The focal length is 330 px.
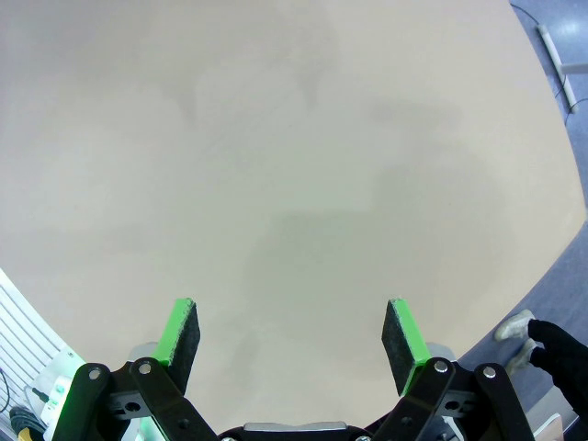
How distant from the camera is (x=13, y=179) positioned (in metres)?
0.221

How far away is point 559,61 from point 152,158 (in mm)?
1888

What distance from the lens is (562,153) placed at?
12.27 inches

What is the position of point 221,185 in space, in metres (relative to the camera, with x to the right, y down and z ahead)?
(-0.058, -0.034, 0.258)

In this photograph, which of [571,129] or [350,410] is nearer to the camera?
[350,410]

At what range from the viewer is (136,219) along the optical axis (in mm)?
253

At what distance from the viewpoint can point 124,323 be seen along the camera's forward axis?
274 millimetres

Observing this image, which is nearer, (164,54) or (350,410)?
(164,54)

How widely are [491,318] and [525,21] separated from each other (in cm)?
162.4

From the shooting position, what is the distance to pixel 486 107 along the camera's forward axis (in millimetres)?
278

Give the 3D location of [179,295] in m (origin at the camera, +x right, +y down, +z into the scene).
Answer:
(-0.101, 0.059, 0.275)

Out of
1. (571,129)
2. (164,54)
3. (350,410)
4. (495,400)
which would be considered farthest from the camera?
(571,129)

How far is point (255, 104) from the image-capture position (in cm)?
24.6

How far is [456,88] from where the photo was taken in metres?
0.269

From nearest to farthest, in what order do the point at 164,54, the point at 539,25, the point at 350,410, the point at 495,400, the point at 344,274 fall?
1. the point at 495,400
2. the point at 164,54
3. the point at 344,274
4. the point at 350,410
5. the point at 539,25

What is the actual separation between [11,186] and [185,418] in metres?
0.291

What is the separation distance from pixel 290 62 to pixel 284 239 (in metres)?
0.146

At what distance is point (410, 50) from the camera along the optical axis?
0.831ft

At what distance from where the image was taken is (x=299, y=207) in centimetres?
27.3

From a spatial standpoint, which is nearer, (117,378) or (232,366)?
(117,378)

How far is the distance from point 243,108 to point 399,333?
0.664ft

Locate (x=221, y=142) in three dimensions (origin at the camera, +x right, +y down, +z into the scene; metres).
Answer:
(-0.057, -0.066, 0.249)

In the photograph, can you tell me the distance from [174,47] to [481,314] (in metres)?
0.421
